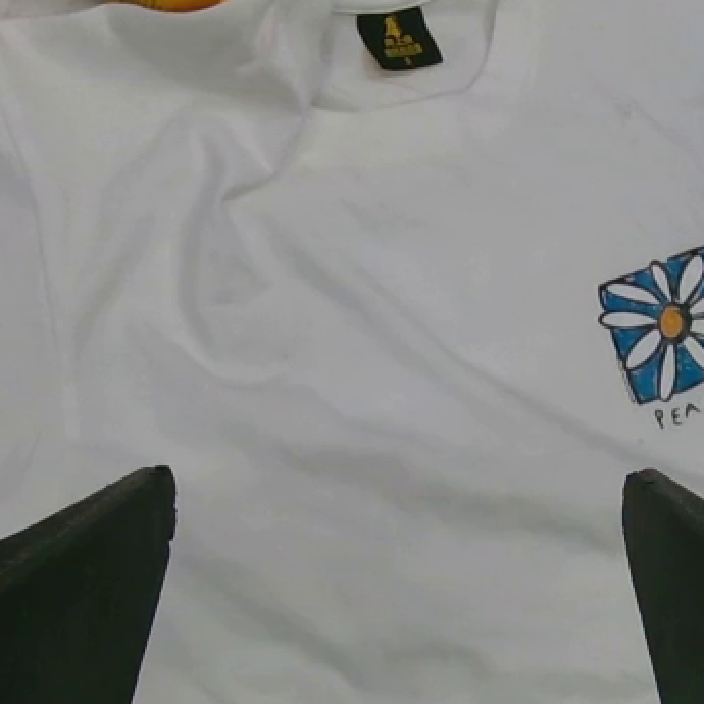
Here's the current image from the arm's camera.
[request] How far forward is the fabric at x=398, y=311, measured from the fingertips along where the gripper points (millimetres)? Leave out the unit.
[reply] 188
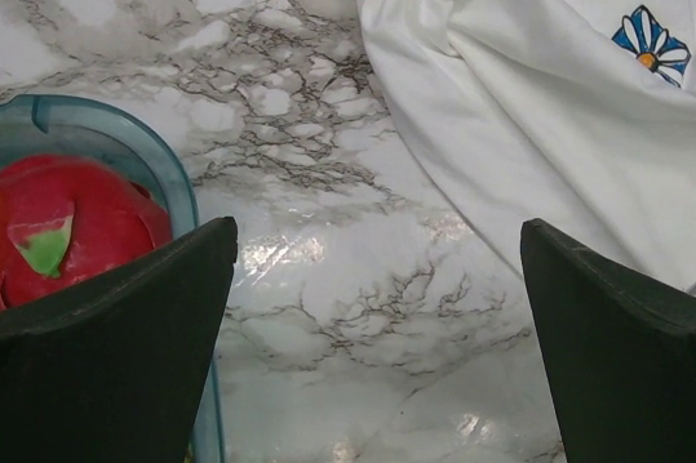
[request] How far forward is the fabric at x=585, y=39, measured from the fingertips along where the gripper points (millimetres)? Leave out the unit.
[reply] 216
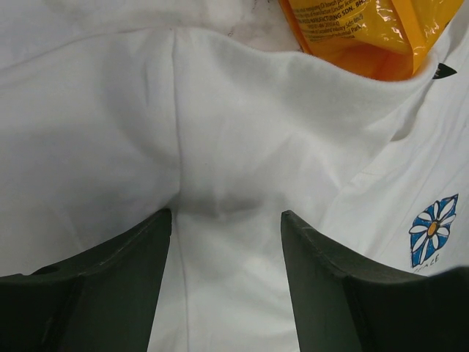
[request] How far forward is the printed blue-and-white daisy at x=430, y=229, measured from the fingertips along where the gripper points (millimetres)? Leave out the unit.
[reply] 80
